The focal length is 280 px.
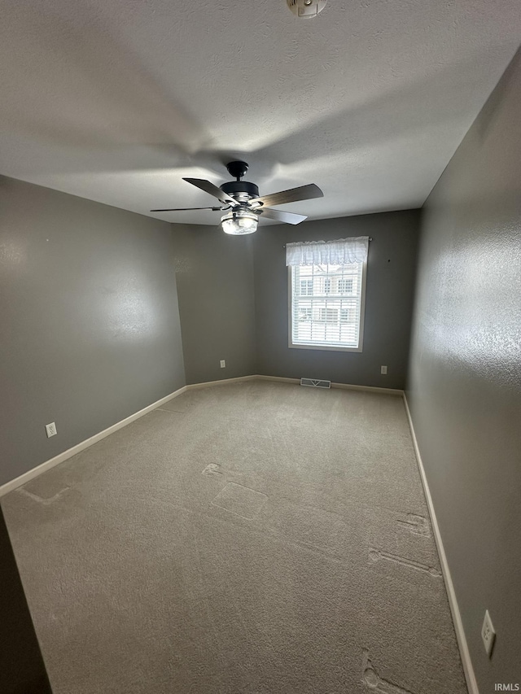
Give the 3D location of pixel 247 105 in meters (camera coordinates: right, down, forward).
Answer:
(-0.06, -1.16, 1.34)

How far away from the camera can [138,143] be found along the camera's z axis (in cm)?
162

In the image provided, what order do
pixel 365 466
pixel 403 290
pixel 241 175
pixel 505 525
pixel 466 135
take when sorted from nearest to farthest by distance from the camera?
1. pixel 505 525
2. pixel 466 135
3. pixel 241 175
4. pixel 365 466
5. pixel 403 290

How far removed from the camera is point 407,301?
11.7 feet

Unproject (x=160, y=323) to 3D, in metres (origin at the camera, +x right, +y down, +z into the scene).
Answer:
(-1.32, -0.31, 3.69)

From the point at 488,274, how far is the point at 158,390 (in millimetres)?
3550

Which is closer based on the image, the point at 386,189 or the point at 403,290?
the point at 386,189

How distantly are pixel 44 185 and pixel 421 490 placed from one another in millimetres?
3841

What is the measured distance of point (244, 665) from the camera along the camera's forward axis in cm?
114

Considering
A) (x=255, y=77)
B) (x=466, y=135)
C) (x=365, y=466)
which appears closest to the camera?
(x=255, y=77)

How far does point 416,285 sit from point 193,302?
288cm

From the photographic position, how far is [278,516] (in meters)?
1.89

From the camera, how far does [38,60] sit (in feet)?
3.44

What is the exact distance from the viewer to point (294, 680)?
110 centimetres

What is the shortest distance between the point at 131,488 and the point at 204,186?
7.45 feet

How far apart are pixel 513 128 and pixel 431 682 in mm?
2134

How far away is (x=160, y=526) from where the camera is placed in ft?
6.05

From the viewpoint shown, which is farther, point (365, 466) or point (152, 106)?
point (365, 466)

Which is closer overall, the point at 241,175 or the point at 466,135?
the point at 466,135

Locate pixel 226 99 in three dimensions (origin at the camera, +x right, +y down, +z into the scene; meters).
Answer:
(-0.16, -1.15, 1.30)

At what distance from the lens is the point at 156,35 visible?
95 cm

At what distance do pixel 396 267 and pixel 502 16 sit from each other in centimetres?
282

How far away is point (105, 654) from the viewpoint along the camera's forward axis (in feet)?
3.94
